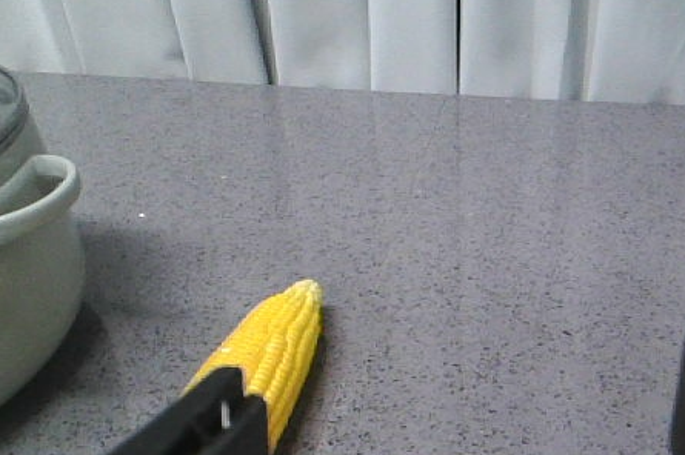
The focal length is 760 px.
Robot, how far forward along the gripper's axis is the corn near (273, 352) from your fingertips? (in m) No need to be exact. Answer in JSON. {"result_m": 0.23}
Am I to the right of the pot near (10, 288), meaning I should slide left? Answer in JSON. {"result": true}
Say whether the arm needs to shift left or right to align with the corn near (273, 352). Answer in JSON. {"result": "left"}
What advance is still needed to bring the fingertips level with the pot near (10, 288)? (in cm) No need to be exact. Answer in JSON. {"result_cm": 23}
